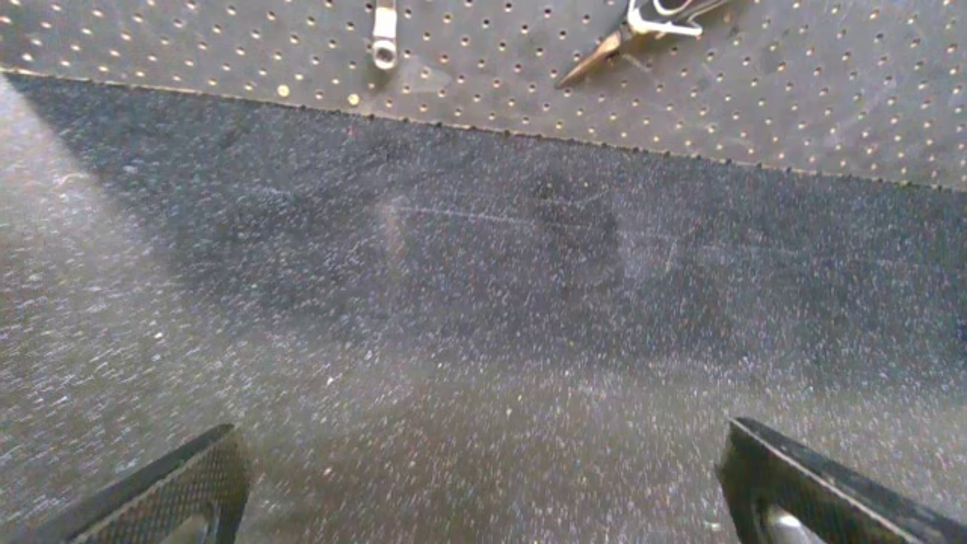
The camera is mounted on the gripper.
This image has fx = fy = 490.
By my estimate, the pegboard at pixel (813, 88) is 346 millimeters from the camera.
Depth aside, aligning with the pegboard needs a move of 222 millimeters to the right and 37 millimeters up.
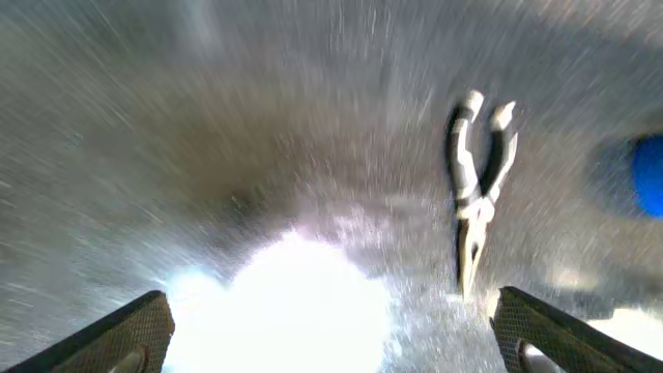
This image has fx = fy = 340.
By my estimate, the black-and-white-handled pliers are 285 millimeters from the camera.
